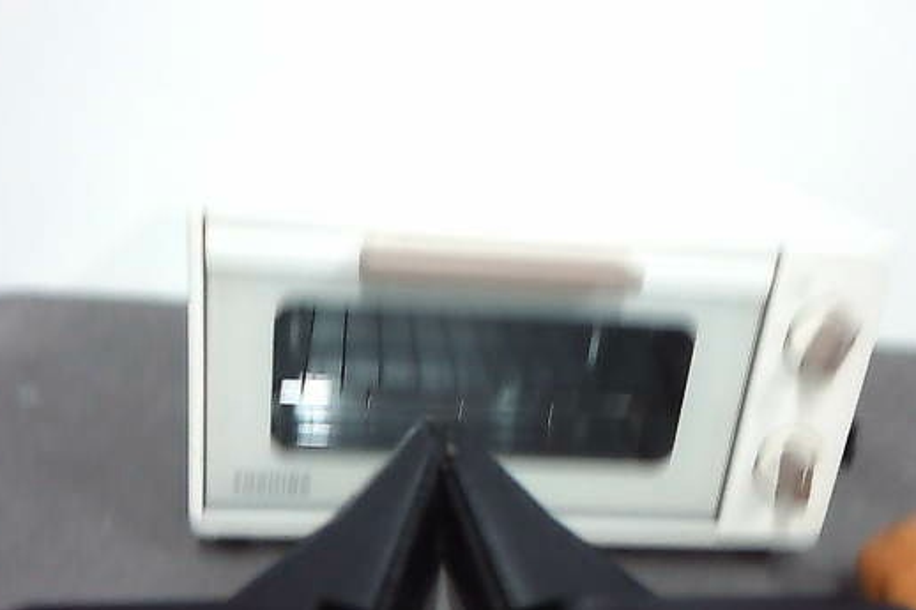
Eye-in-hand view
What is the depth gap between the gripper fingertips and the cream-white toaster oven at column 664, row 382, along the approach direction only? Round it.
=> Roughly 0.28m
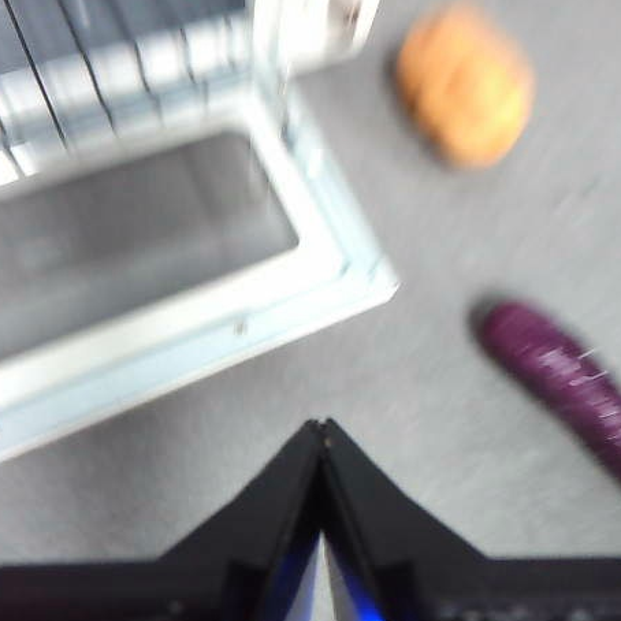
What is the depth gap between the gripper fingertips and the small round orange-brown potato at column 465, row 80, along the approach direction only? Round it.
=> Roughly 0.29m
